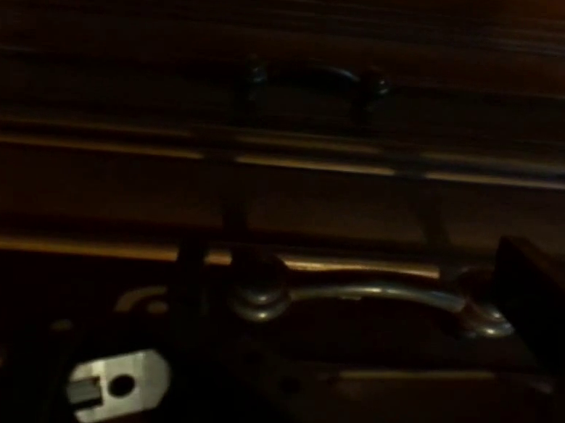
Q1. Which of these two is further from the camera: the surface at column 22, row 24, the surface at column 560, row 45?
A1. It would be the surface at column 560, row 45.

Q2. What distance is there between the surface at column 318, row 111 and the surface at column 98, row 1, in centimeters? No need to be exact.
A2. It's about 17 centimetres.

Q3. At what distance from the camera does the surface at column 98, row 1 appear, in centimeters? No need to be exact.
A3. Estimated at 35 centimetres.

Q4. Between the surface at column 180, row 92 and the surface at column 150, row 397, which is at greater depth?
A4. The surface at column 180, row 92, it's more distant.

Q5. Which is closest to the camera between the surface at column 318, row 111 and the surface at column 561, row 76?
A5. The surface at column 318, row 111, by the look of it.

Q6. In three-dimensional space, how far apart are the surface at column 560, row 45 and the surface at column 150, row 397, in centimeters? No need to be exact.
A6. Best guess: 38 centimetres.

Q7. how far apart the surface at column 180, row 92 and the surface at column 22, row 24
Give it in centimeters. No need to be exact.
A7. It's about 12 centimetres.

